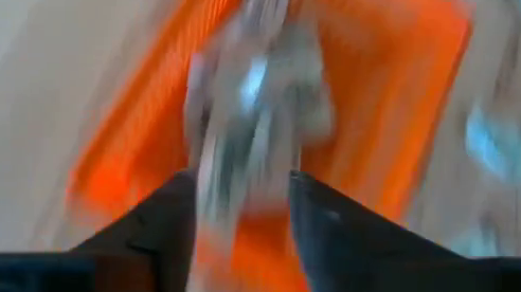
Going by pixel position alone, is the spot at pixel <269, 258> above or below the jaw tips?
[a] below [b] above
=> [a]
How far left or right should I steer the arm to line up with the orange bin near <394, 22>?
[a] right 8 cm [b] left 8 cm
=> [a]
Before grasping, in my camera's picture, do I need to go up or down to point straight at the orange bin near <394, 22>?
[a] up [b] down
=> [a]
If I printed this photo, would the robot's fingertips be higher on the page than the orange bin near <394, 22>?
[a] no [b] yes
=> [a]
